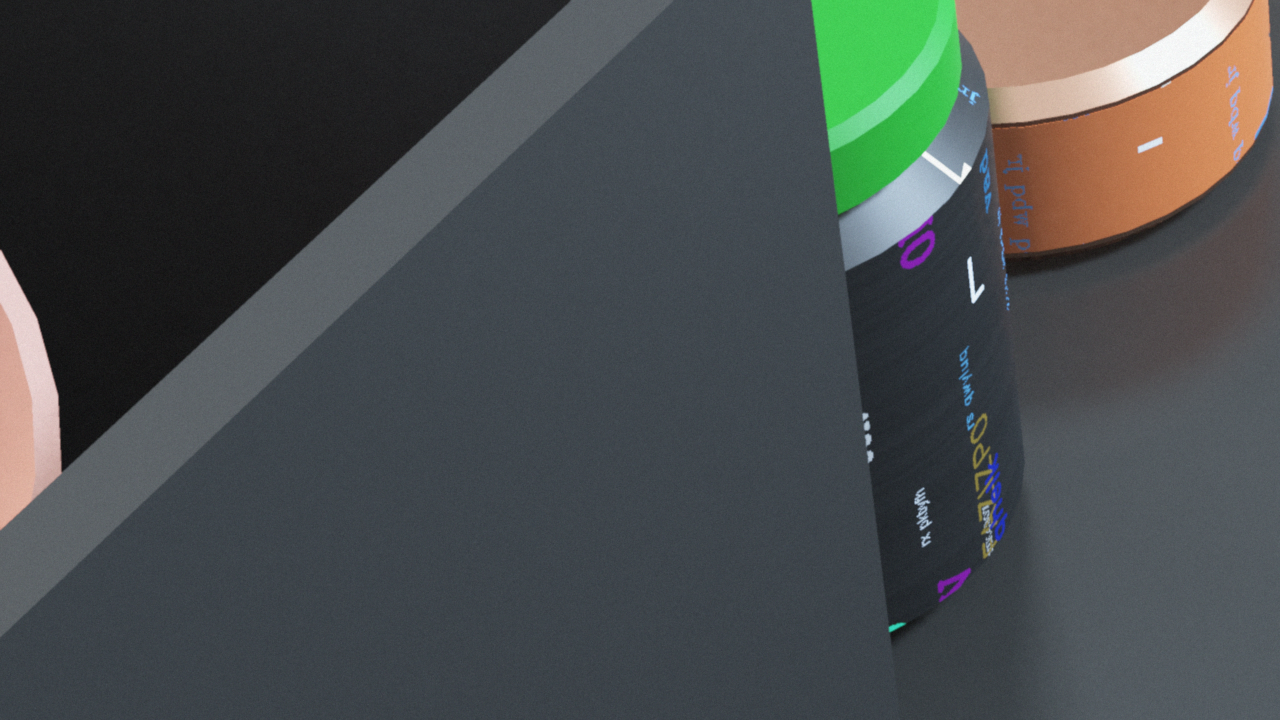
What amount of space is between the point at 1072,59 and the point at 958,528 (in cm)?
9.3

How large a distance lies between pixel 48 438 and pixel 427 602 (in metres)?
0.048

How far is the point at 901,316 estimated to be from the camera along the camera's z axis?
0.749 meters

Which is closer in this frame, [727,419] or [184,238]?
[727,419]

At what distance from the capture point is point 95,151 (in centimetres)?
74.4

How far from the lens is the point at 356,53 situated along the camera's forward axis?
69.6cm

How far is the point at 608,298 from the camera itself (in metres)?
0.635

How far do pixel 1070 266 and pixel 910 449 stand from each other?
0.316 feet

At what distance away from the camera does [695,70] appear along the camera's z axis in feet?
2.088

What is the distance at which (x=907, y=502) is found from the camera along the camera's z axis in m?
0.769

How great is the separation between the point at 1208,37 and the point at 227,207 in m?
0.184

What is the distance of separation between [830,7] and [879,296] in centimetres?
4.2

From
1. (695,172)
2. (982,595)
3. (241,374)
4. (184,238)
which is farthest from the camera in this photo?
(982,595)

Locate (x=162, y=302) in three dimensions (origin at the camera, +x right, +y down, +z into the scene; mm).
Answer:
(-68, -8, 757)

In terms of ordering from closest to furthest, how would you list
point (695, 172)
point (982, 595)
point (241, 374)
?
point (241, 374), point (695, 172), point (982, 595)

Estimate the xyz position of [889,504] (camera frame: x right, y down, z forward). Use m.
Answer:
(0.036, 0.021, 0.767)

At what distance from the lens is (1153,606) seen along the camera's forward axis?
31.00 inches

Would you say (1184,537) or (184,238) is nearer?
(184,238)

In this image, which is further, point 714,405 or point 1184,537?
point 1184,537

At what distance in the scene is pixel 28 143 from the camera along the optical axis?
75.3cm

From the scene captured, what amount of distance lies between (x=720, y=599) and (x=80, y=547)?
13.5 centimetres

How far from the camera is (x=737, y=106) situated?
64.7 cm

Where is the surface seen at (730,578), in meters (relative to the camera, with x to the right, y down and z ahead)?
(0.012, 0.028, 0.680)
